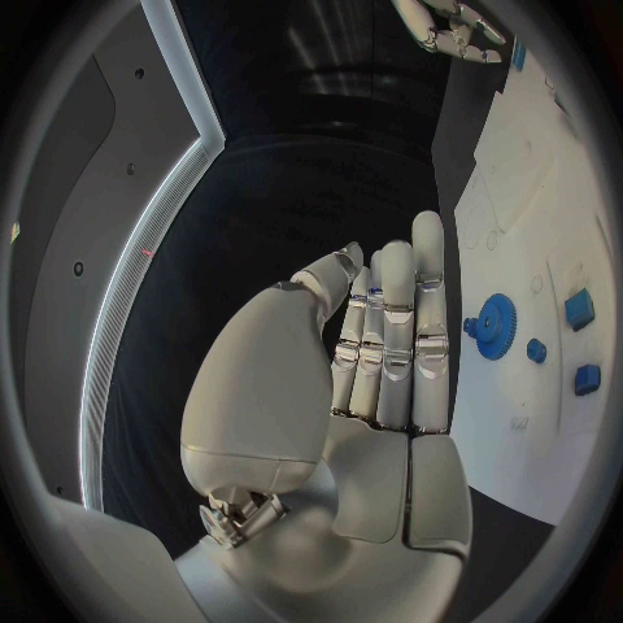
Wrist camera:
> the depth at pixel <327, 223>?
Options: 137.9 centimeters | 73.2 centimeters
73.2 centimeters
> Pixel <457, 404> — depth?
Options: 10.9 centimeters | 18.0 centimeters
18.0 centimeters
> From the camera's point of view, is pixel <179, 270> or pixel <274, 271> farther away?
Options: pixel <274, 271> | pixel <179, 270>
pixel <179, 270>
> What's the depth of pixel <168, 378> in this frame?
Options: 259.9 centimeters | 68.5 centimeters | 106.8 centimeters | 166.6 centimeters
68.5 centimeters
> Range to pixel <253, 142>?
Options: 113.9 centimeters | 60.3 centimeters | 214.9 centimeters | 32.0 centimeters
113.9 centimeters
> If I'm looking through this camera, how far away is pixel <287, 126>?
Options: 181.2 centimeters | 545.0 centimeters | 314.3 centimeters | 104.5 centimeters
104.5 centimeters
> How far apart are pixel <457, 404> and pixel <327, 223> in real space, point to point?
Options: 244.6 centimeters | 161.2 centimeters | 106.3 centimeters | 70.0 centimeters
70.0 centimeters
